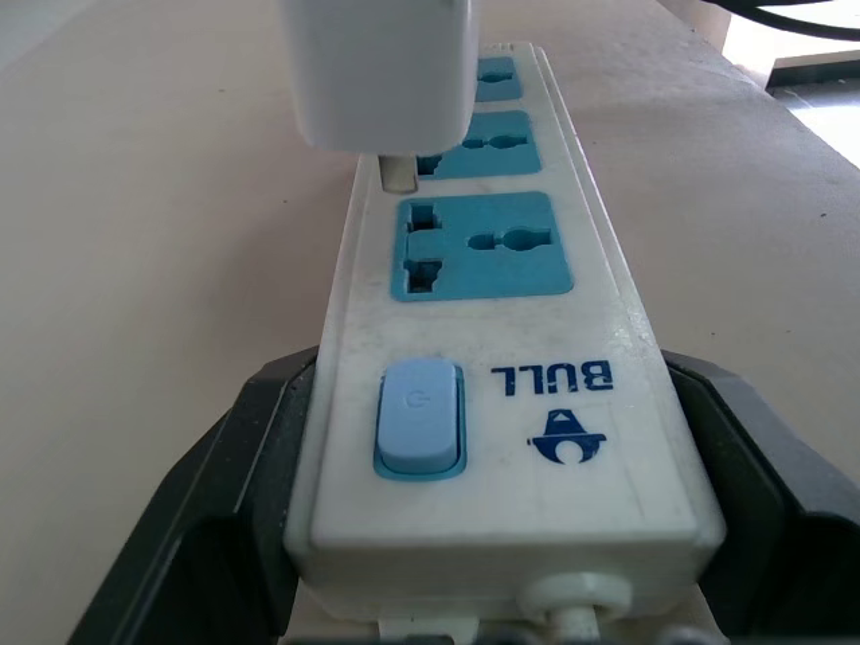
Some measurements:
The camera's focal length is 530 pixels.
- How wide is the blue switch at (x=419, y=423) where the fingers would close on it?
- approximately 1.2 cm
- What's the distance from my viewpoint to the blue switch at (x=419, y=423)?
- approximately 7.4 cm
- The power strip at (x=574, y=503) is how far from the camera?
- approximately 6.7 cm
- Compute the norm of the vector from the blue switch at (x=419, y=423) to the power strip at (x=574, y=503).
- approximately 2.3 cm
